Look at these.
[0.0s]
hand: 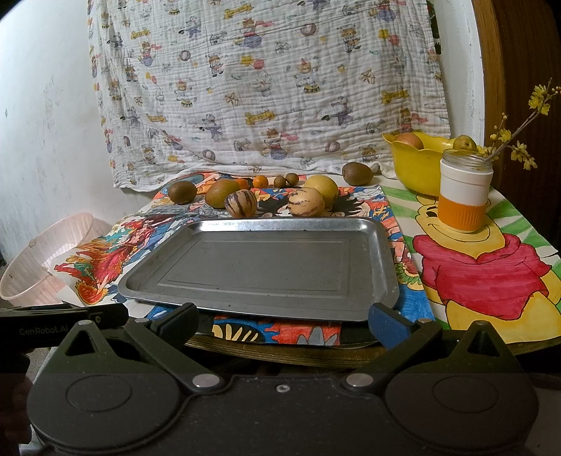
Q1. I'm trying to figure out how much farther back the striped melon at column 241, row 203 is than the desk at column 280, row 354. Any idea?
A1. about 21.7 cm

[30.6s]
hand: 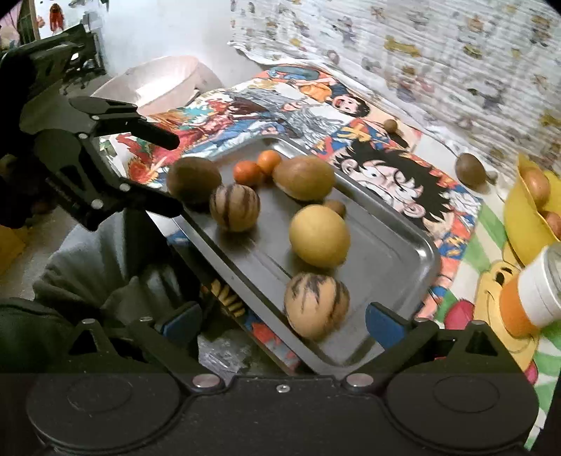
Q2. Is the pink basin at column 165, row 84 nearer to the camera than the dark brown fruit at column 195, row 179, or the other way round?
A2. the dark brown fruit

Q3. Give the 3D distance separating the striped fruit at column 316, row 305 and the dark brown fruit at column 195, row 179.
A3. about 18.7 cm

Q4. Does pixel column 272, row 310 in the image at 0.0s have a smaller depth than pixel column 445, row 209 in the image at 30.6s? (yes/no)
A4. yes

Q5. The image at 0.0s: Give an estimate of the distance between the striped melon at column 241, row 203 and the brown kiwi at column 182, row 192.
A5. about 19.6 cm

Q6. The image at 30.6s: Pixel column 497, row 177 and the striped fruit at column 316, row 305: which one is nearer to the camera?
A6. the striped fruit at column 316, row 305

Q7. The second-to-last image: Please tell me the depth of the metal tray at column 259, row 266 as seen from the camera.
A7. about 30.4 cm

